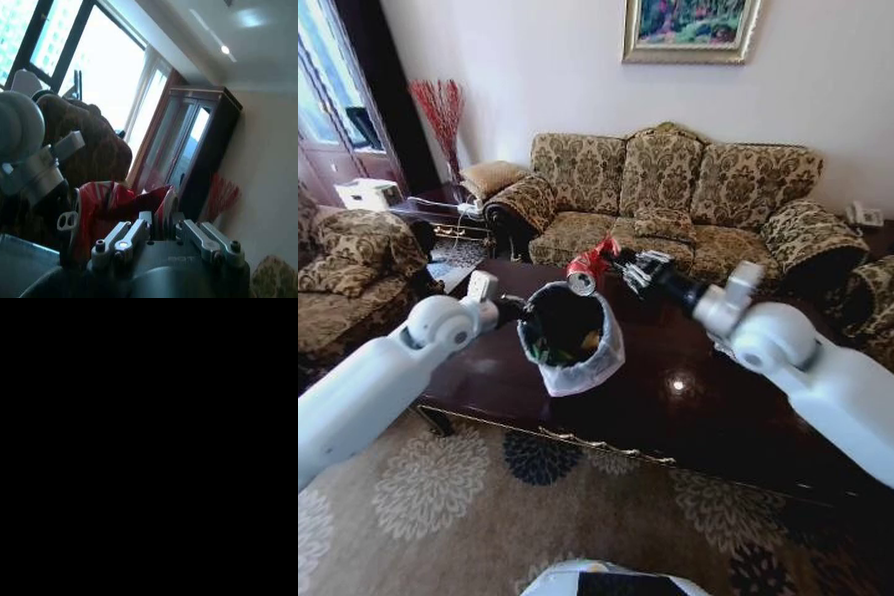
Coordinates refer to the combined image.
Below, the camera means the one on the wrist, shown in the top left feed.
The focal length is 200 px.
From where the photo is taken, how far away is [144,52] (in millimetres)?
4175

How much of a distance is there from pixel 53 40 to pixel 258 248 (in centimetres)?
404.3

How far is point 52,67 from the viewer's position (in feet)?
12.330

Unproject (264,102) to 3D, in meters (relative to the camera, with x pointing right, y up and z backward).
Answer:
(1.545, 0.465, -2.680)

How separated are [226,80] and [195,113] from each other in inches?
31.97

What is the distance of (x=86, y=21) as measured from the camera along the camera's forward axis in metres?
3.822

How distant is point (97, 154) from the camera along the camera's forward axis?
6.522ft

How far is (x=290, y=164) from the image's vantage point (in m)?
2.146

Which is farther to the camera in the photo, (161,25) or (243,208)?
(161,25)

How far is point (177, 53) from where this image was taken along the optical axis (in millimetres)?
3442

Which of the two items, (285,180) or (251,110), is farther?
(251,110)

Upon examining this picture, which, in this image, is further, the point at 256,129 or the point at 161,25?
the point at 161,25

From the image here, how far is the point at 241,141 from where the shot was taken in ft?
9.108

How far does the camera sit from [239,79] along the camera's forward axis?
318.3cm

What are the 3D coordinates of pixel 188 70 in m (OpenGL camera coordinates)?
(0.741, 1.086, -3.748)

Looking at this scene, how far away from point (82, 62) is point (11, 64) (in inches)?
47.59

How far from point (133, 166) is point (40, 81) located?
6.778 ft
